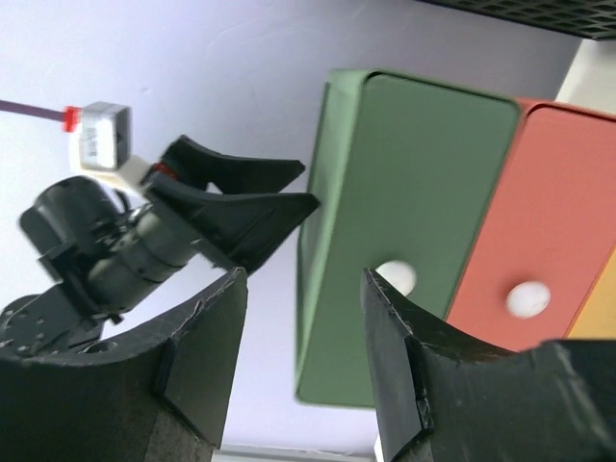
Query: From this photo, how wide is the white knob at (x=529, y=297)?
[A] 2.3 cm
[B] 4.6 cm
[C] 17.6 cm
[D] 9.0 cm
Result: A
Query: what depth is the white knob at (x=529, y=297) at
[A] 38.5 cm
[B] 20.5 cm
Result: B
